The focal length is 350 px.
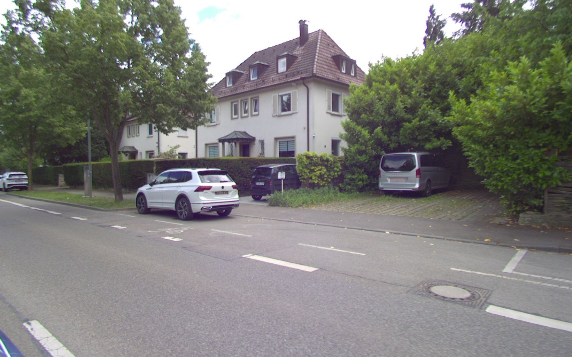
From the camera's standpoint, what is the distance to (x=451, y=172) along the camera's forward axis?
18.5 m

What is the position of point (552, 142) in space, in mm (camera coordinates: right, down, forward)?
(5831, -775, 7801)

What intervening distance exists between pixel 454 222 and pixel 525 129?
8.63 feet

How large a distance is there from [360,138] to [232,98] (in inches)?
497

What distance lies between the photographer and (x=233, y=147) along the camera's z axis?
25.8 m

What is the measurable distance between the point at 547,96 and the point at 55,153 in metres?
43.7

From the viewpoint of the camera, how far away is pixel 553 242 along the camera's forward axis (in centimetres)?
686

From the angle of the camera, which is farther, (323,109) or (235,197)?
(323,109)

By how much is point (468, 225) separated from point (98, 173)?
79.4 ft

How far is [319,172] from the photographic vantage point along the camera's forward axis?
14984 mm

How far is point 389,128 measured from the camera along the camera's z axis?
54.1 feet

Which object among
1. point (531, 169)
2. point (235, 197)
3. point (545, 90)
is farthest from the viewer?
point (235, 197)

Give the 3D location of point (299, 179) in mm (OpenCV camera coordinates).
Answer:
(563, 25, 14526)

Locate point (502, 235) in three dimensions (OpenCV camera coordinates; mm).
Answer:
(4654, 1188, 7694)

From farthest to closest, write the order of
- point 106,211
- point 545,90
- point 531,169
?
1. point 106,211
2. point 531,169
3. point 545,90

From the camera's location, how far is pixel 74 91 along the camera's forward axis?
43.2 ft

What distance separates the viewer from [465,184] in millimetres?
18132

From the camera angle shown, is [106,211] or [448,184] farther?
[448,184]

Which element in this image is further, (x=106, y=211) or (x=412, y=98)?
(x=412, y=98)

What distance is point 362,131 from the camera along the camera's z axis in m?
15.3

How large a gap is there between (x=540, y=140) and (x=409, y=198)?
7.20 metres

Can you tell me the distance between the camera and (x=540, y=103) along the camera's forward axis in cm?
737

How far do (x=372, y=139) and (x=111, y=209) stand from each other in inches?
467
